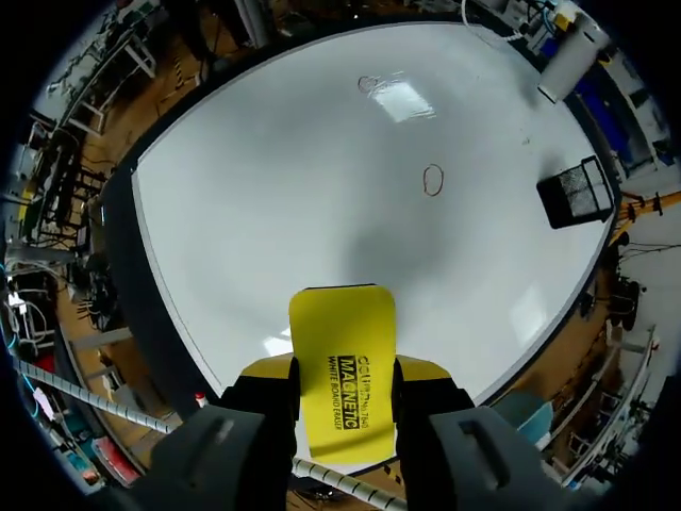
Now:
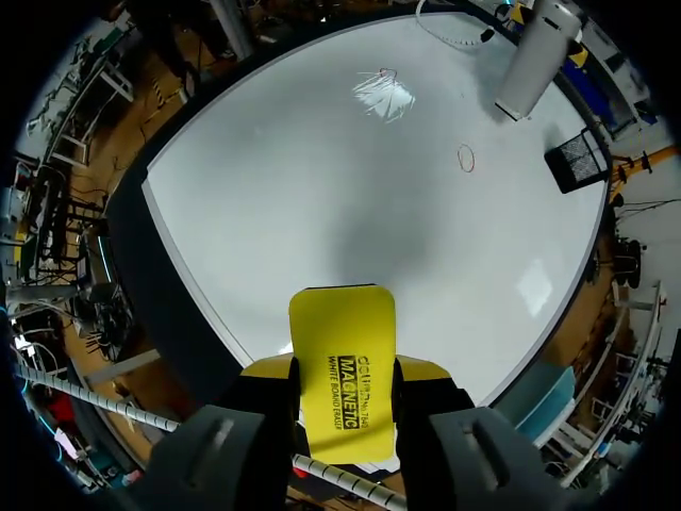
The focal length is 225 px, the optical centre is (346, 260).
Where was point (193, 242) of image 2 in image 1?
[162, 237]
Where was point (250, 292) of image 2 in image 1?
[200, 290]
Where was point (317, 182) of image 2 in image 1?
[267, 195]
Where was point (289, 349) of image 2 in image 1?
[226, 347]
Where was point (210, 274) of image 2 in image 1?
[172, 268]
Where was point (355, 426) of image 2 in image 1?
moved
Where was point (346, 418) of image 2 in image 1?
moved
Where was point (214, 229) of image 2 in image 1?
[179, 228]
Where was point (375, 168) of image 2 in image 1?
[324, 185]
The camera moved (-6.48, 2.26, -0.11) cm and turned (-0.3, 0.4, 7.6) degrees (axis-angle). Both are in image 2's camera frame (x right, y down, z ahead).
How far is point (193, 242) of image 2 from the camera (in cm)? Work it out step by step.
Same point in image 1: (162, 237)
Lens distortion: too large to triangulate
Depth by eye ~ 22.3 cm
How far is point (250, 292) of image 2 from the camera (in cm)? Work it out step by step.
Same point in image 1: (200, 290)
Lens distortion: too large to triangulate
Depth by eye ~ 22.0 cm
